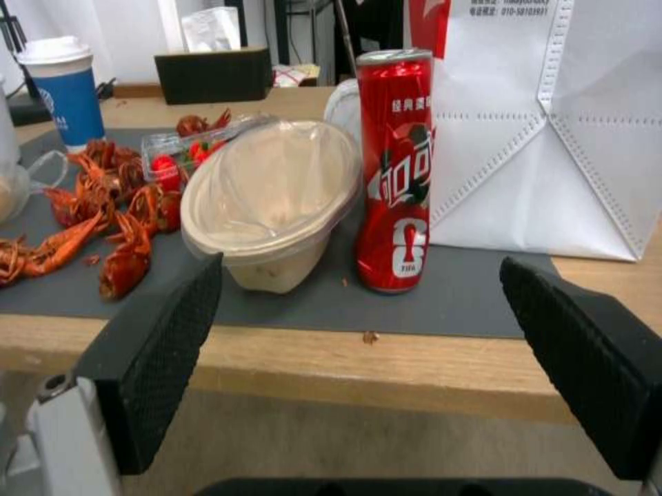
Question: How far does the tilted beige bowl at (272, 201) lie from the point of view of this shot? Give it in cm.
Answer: Around 33.0 cm.

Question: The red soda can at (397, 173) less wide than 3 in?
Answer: Yes.

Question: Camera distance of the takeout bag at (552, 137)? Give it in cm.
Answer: Around 27.4 cm.

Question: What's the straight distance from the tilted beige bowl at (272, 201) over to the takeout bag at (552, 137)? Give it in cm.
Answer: Around 25.2 cm.

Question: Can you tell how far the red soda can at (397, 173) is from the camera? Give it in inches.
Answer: Around 9.4 in.

